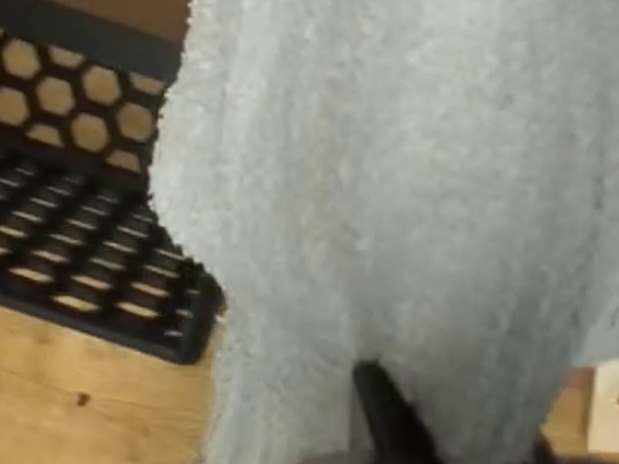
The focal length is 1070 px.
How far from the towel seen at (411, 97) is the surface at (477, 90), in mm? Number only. 8
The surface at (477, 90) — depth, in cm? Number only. 14.2
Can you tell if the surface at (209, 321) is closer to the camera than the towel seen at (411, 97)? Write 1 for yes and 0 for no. 0
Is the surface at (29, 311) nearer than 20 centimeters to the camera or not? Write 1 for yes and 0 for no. 0
